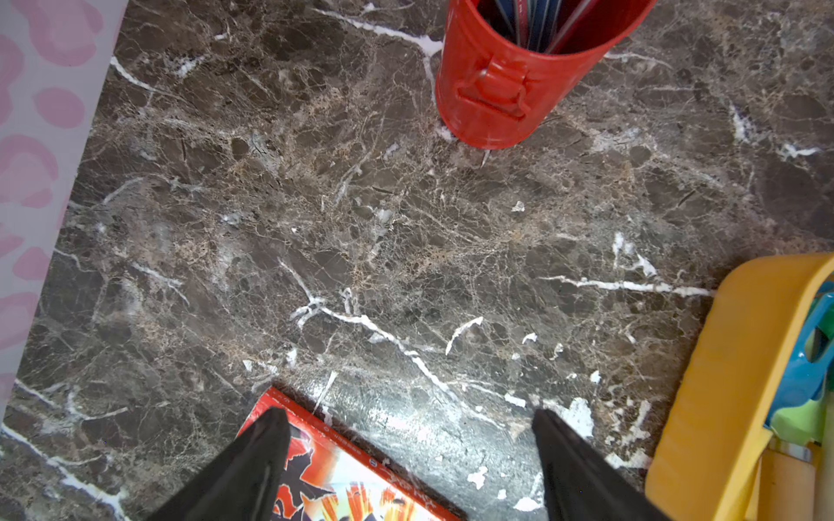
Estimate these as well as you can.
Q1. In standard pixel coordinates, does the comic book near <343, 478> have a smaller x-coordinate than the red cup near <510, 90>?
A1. yes

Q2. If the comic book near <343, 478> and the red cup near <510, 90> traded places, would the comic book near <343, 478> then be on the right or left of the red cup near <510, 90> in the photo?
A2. right

